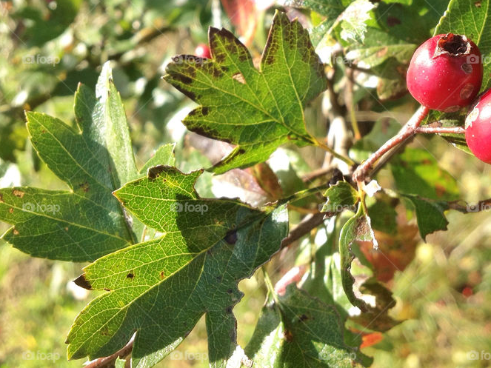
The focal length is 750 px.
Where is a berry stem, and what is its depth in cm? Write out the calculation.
Pixel: (390, 144)
Opposite edges: (352, 181), (428, 109)
Size in the image = √((428 − 352)² + (181 − 109)²) = 105 px
Physical size ≈ 1.3 cm
Distance = focal length × physical size / size in the image = 750 × 1.3 / 105 = 9.3 cm
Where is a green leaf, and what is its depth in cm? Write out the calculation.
Pixel: (85, 177)
Opposite edges: (47, 257), (109, 64)
Size in the image = √((109 − 47)² + (257 − 64)²) = 203 px
Physical size ≈ 2.8 cm
Distance = focal length × physical size / size in the image = 750 × 2.8 / 203 = 10.3 cm
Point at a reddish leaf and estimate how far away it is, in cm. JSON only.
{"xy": [238, 7], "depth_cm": 13.3}
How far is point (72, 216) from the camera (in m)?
0.10
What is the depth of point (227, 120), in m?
0.10
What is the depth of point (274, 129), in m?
0.10
